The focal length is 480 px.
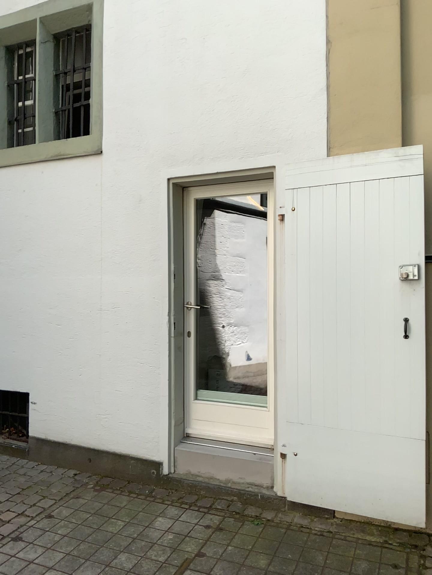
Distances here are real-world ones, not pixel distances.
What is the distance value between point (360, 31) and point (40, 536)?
3481 mm

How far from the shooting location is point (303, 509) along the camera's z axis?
2855 millimetres

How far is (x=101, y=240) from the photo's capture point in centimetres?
357

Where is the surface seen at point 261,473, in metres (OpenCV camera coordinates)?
(0.28, 1.21, 3.08)

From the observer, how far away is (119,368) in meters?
3.48

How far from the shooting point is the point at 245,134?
10.2 ft

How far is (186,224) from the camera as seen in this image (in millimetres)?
3447

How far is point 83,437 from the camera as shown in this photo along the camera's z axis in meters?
3.61

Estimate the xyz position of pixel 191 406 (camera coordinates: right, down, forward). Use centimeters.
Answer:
(-18, 87, 343)

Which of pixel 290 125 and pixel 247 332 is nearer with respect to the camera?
pixel 290 125

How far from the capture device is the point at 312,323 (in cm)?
283

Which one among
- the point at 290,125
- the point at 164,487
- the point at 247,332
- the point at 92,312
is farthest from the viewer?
the point at 247,332

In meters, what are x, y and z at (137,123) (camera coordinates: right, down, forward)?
(-0.58, -1.18, 3.46)

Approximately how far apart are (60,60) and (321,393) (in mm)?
3397

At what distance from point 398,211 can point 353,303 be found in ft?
1.85

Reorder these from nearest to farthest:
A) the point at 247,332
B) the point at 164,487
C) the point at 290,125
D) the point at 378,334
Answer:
1. the point at 378,334
2. the point at 290,125
3. the point at 164,487
4. the point at 247,332

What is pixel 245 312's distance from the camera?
4.53 metres

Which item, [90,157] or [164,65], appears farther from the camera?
[90,157]

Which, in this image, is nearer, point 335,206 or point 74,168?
point 335,206

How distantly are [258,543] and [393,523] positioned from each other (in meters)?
0.75

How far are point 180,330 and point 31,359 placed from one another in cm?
134

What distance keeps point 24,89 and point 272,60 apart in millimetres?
2359

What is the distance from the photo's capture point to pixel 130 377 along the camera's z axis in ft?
11.3
